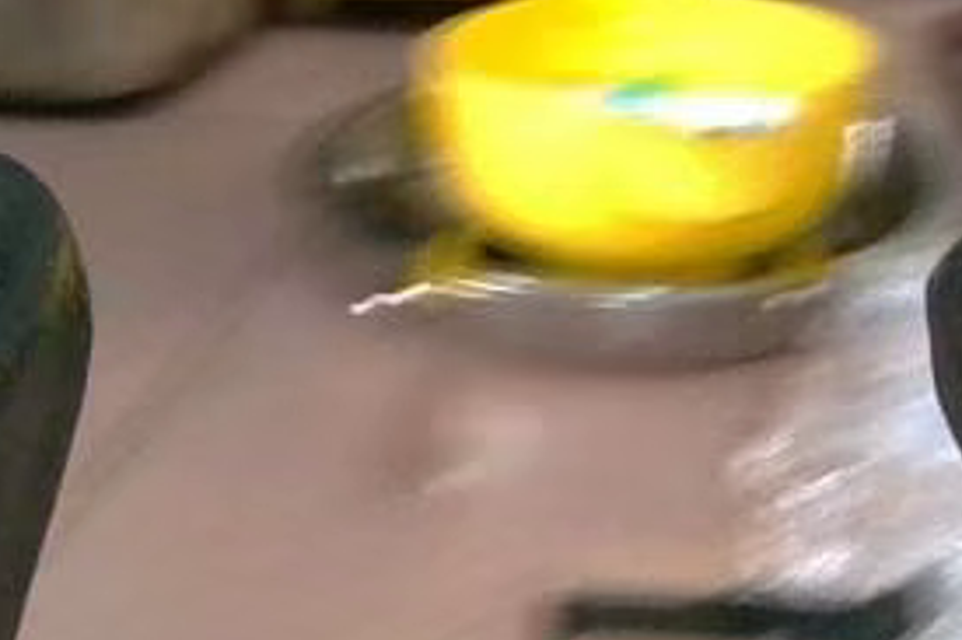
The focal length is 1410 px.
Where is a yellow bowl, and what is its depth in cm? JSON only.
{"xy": [627, 124], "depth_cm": 29.9}
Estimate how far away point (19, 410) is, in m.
0.08
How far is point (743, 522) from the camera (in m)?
0.26
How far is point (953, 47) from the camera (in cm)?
54.9
